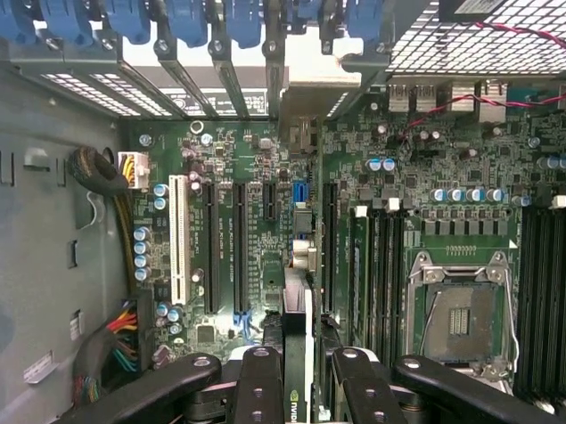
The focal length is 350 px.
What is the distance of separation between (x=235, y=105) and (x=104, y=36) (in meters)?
0.085

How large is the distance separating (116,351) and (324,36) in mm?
201

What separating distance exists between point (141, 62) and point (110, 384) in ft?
0.577

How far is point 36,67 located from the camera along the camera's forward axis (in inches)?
5.32

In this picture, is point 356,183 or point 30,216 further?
point 356,183

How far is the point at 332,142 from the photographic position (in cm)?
24.3

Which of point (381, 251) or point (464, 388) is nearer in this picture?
point (464, 388)

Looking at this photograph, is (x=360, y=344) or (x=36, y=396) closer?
(x=36, y=396)

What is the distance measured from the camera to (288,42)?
13.1 centimetres

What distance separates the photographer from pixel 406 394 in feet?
0.306

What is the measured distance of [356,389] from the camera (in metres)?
0.085

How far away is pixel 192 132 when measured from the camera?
24.0cm

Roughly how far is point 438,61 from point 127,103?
0.562 ft

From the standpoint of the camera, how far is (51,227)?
16.7 cm

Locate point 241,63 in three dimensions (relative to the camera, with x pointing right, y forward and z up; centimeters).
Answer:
(-1.6, 14.0, 5.9)

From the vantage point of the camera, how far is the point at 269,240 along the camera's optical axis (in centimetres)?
24.6

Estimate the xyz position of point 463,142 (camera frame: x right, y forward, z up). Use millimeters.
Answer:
(126, 245, 49)

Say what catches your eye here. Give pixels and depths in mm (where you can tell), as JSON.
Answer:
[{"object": "empty processor socket", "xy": [462, 312], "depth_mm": 251}, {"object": "gpu", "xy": [299, 306]}, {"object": "green motherboard", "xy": [257, 159], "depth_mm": 243}]
